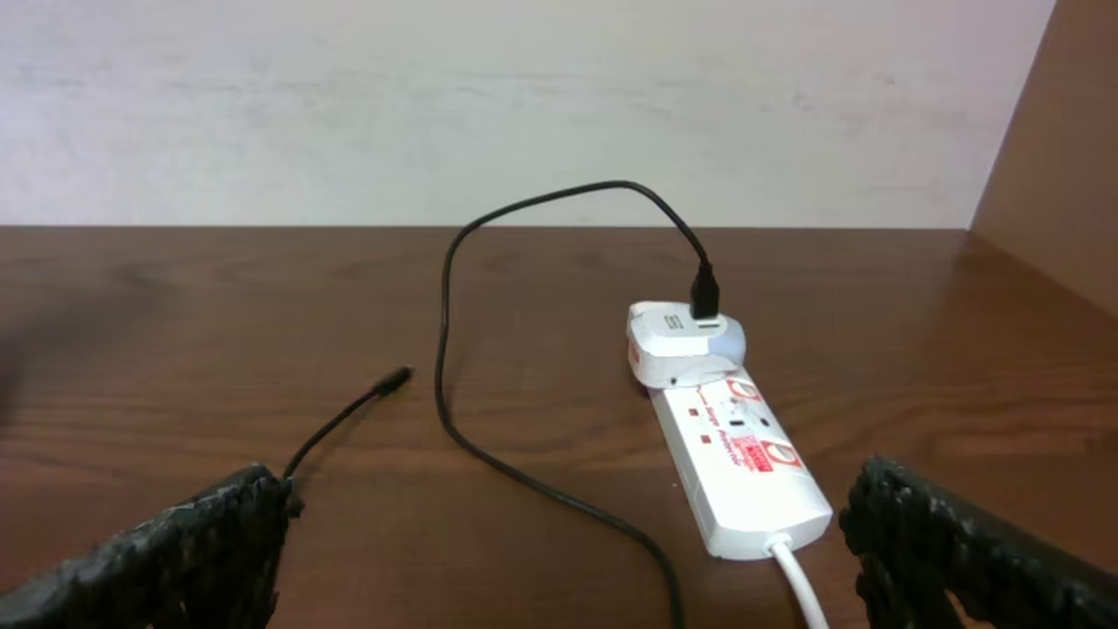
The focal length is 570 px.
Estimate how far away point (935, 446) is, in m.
0.337
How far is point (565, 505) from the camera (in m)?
0.299
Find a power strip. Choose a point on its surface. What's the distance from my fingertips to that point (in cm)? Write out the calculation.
Where the fingertips would meet: pixel (552, 520), depth ≈ 9.5 cm
Power strip: pixel (755, 497), depth ≈ 27.4 cm
Ahead = object depth - fingertip depth = 27.4 - 9.5 = 17.9 cm
Right of the fingertips ≈ 9.8 cm
Down from the fingertips ≈ 5.5 cm
Total distance = √(ahead² + right² + down²) = √(17.9² + 9.8² + 5.5²) = 21.1 cm
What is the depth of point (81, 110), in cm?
52.1
